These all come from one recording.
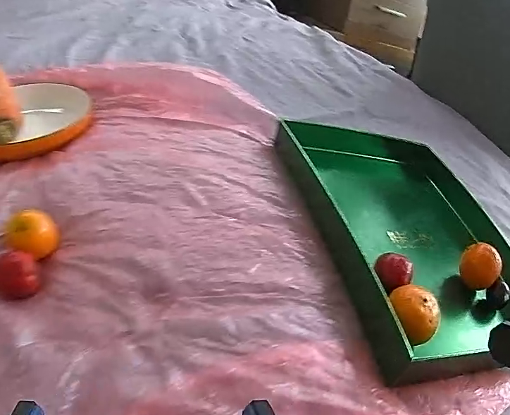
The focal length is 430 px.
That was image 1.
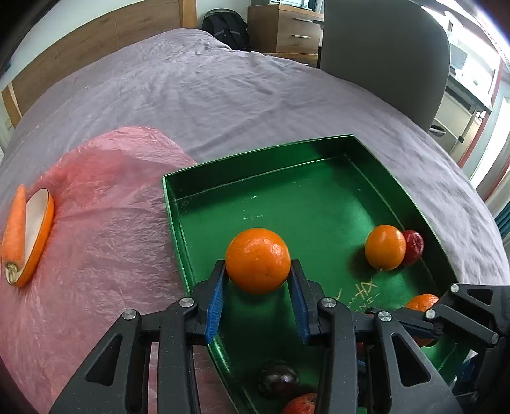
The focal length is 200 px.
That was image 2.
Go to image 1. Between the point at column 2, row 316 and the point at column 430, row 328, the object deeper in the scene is the point at column 430, row 328.
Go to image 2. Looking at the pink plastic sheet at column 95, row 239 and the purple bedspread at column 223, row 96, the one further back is the purple bedspread.
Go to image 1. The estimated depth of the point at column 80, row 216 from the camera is 0.308m.
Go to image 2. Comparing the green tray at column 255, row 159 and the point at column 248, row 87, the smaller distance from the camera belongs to the green tray at column 255, row 159.
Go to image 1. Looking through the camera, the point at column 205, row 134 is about 0.447m away.
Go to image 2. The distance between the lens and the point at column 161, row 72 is 0.447m.
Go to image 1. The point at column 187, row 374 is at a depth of 0.224m.
